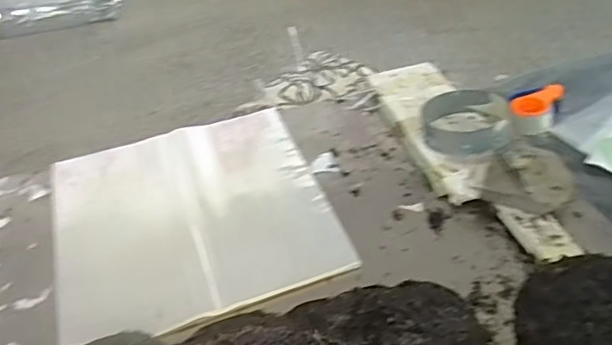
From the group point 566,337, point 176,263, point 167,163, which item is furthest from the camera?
point 167,163

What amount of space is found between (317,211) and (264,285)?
18.9cm

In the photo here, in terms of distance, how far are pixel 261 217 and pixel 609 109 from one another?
94.2 centimetres

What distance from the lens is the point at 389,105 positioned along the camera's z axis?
1357 millimetres

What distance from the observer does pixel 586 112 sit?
1.435 m

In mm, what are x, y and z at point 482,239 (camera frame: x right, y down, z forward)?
(324, 124, 1053)

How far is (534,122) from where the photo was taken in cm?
148.9

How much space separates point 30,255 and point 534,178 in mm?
959

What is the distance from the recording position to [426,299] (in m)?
0.914

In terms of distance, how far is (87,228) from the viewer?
3.666ft

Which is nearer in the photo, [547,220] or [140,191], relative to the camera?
[547,220]

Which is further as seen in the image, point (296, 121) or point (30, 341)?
point (296, 121)

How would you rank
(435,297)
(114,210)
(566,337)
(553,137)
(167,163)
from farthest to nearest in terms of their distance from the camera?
(553,137) > (167,163) > (114,210) > (435,297) > (566,337)

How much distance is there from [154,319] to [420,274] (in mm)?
451

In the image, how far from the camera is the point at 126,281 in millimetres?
1003

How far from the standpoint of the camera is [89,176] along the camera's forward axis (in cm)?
123.4

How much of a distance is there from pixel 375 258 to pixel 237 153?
425 millimetres

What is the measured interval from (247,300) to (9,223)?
546 mm

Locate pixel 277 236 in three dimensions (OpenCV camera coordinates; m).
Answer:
(-0.052, 0.117, 1.045)

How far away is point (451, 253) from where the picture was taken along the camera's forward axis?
3.344 feet

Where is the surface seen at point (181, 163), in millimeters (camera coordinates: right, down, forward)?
(-285, -20, 1307)

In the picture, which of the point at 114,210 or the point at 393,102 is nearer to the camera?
the point at 114,210

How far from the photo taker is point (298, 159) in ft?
4.075
